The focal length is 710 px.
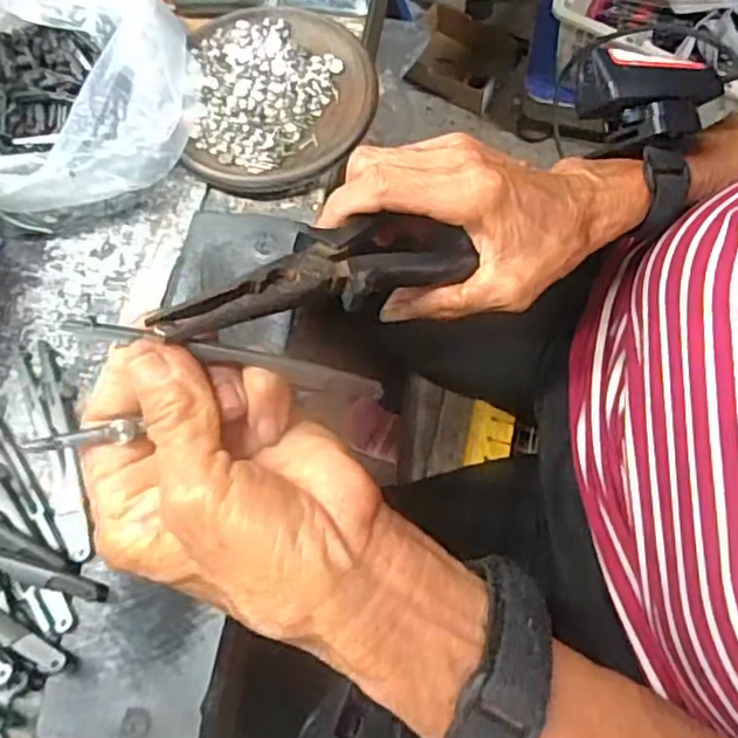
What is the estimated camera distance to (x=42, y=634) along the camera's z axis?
0.31m

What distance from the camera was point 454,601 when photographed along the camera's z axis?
244 millimetres

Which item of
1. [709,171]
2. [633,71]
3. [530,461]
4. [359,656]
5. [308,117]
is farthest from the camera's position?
[530,461]

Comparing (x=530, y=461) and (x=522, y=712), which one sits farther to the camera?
(x=530, y=461)

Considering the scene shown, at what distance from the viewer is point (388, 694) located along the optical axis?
0.749ft

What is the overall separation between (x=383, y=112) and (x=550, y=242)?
22.82 inches

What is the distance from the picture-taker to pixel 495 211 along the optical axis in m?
0.28

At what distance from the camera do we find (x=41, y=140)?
362 millimetres

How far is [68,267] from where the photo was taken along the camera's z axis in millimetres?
364

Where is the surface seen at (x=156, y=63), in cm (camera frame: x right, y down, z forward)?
(-10.5, -15.4, 35.0)

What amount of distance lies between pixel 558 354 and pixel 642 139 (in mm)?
144

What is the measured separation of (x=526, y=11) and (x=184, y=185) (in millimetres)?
920

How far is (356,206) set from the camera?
11.26 inches

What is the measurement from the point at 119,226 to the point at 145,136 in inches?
2.00

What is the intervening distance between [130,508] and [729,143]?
316 mm

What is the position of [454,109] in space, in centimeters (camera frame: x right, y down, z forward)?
(14.0, -42.5, 109.2)

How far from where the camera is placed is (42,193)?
33.7 cm

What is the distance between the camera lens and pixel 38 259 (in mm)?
368

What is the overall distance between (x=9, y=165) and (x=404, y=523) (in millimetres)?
246

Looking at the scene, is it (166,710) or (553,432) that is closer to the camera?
(166,710)

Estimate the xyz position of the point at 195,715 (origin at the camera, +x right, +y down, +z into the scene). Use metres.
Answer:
(-0.059, 0.121, 0.303)

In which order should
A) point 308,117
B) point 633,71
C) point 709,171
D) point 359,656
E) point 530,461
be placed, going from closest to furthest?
point 359,656, point 633,71, point 709,171, point 308,117, point 530,461

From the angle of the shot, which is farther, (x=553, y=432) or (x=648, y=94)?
(x=553, y=432)
